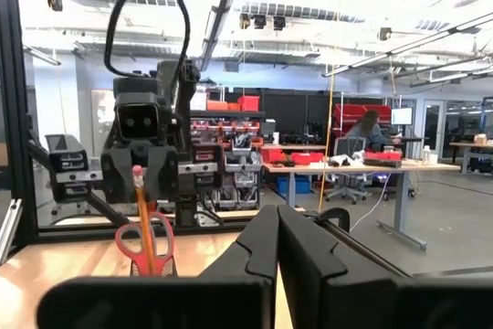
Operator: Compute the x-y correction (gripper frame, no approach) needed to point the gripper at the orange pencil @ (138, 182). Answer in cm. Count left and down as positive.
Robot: (+11.1, +5.6)
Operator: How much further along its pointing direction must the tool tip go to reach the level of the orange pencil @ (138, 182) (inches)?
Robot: 6.2
